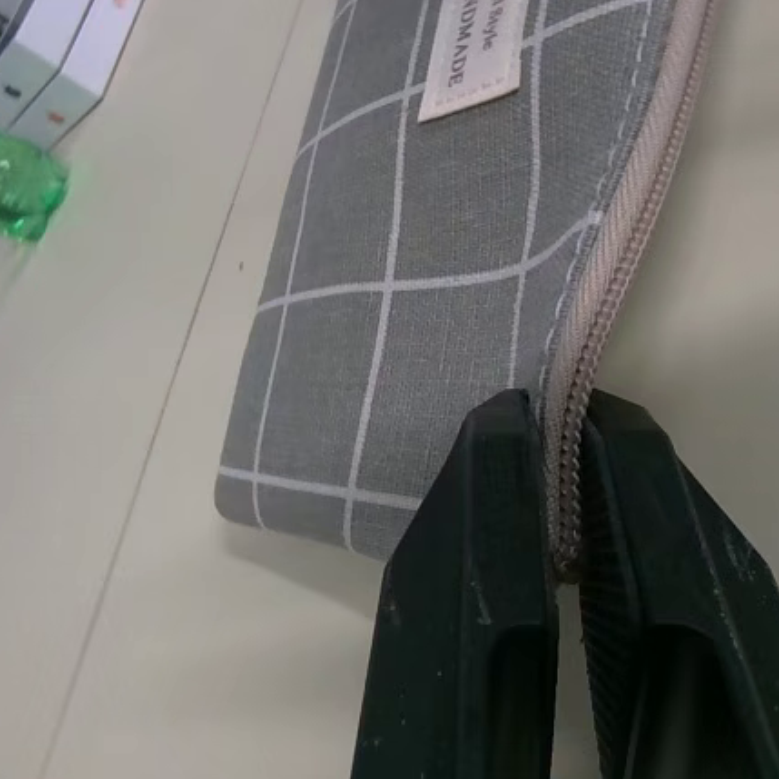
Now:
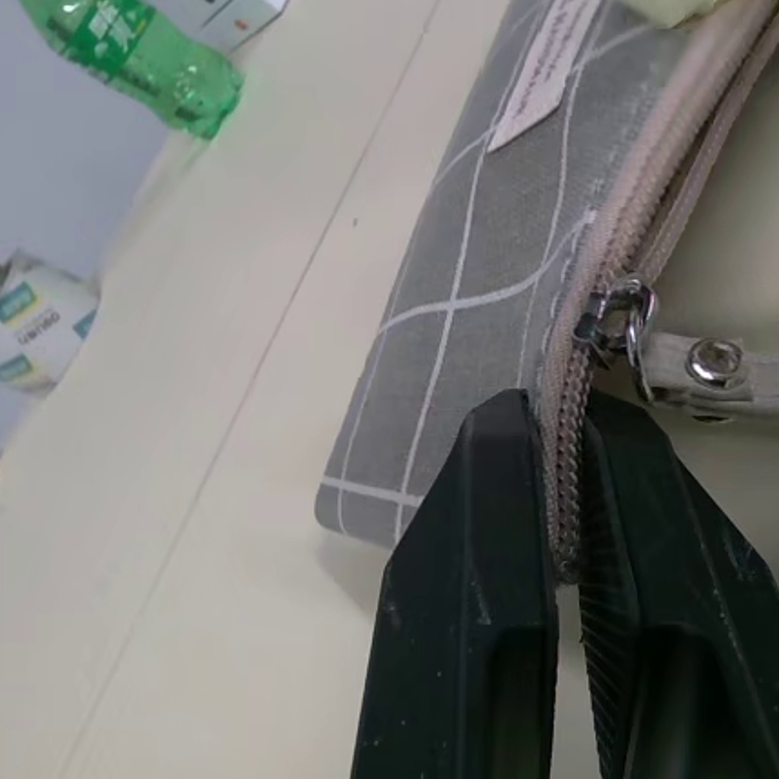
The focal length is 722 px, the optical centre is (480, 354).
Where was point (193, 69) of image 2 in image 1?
[5, 164]
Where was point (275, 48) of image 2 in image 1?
[101, 131]
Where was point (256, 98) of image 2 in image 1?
[88, 185]
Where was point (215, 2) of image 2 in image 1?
[22, 96]
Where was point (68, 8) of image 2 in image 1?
out of view
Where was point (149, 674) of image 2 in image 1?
out of view
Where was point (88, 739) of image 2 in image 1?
out of view
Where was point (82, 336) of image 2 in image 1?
out of view
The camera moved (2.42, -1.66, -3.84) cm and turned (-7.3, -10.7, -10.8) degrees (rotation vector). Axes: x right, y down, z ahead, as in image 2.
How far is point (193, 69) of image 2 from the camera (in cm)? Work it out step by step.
In image 1: (5, 164)
Lens distortion: too large to triangulate
Estimated depth ≈ 45.1 cm
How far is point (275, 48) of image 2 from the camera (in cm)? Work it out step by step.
In image 1: (101, 131)
Lens distortion: small
With the camera's turn undone = (101, 131) rotated by (7.3, 10.7, 10.8) degrees = (298, -9)
Parallax in y = -9 − 48 = -57 px
Pixels from centre = -9 − 354 = -363 px
Depth = (focal length × move down − pixels from centre × move ahead) / parallax = (722 × (-1.66) − (-363) × (-3.84)) / (-57) = (-1198.52 − 1393.92) / (-57) = -2592.44 / (-57) = 45.5 cm
